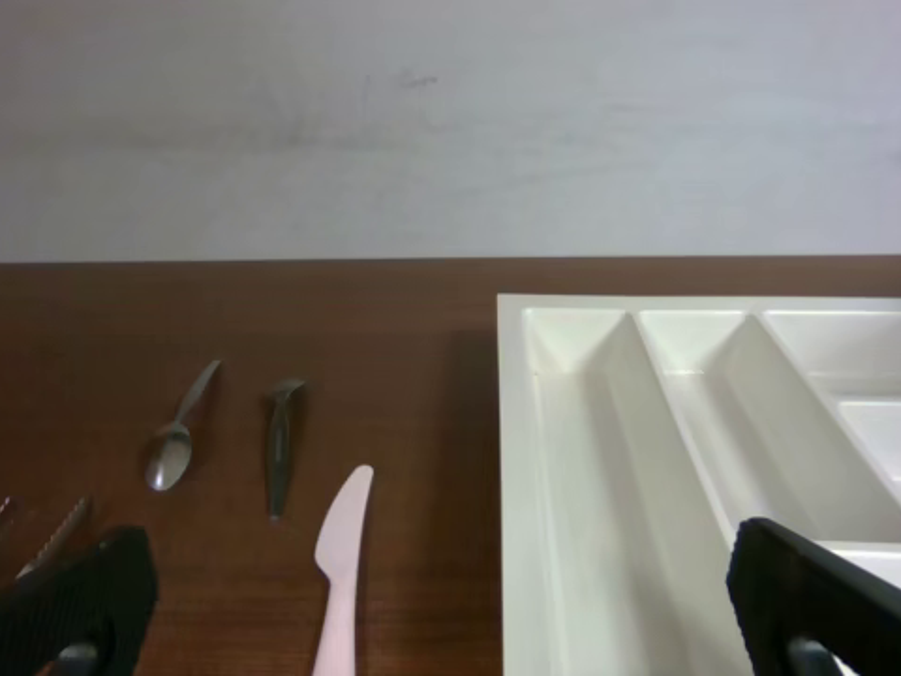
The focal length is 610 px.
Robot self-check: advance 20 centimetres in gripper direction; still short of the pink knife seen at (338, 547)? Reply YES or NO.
NO
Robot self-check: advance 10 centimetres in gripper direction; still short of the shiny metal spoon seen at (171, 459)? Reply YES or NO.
YES
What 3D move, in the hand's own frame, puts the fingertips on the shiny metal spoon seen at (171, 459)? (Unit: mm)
Move 161 millimetres left, 147 millimetres down and 217 millimetres forward.
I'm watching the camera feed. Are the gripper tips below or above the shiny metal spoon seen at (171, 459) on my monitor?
In the shot, the gripper tips are below the shiny metal spoon seen at (171, 459).
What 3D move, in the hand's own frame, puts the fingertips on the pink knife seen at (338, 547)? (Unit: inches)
The hand-frame displacement from the fingertips to the pink knife seen at (338, 547) is 2.1 inches left, 6.1 inches down and 6.2 inches forward.
